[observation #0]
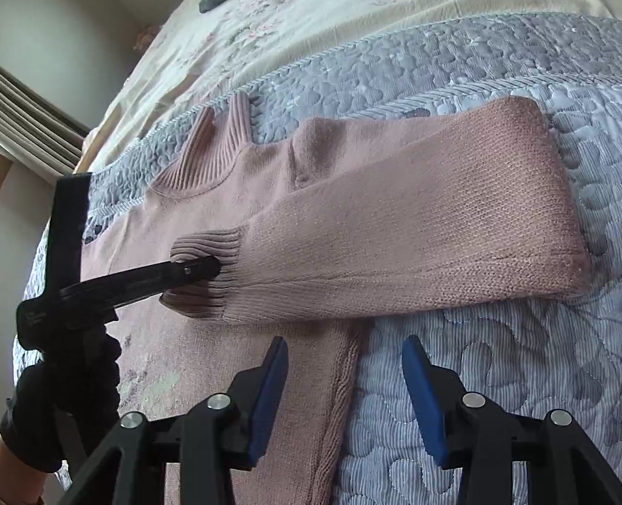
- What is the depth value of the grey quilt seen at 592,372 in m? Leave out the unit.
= 0.096
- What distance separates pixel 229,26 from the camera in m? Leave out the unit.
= 0.606
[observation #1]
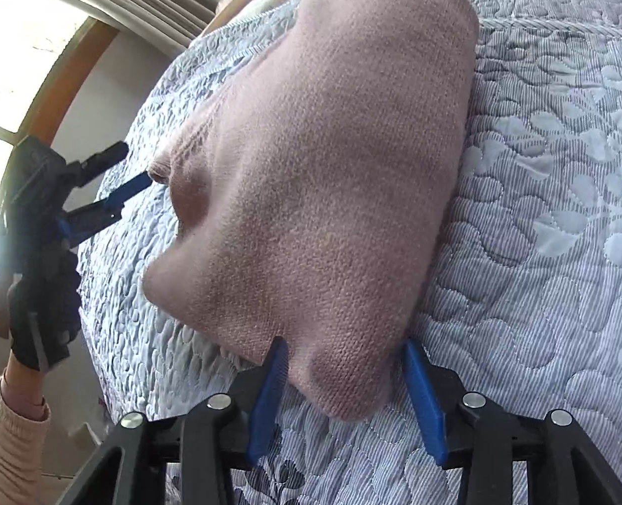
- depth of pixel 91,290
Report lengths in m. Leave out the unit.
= 0.467
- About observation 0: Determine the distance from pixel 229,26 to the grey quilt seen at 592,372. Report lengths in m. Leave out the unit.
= 0.895
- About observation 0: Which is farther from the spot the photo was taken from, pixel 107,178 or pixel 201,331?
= pixel 107,178
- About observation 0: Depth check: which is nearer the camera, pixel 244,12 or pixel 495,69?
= pixel 495,69
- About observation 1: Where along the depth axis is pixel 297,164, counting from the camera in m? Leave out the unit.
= 0.130
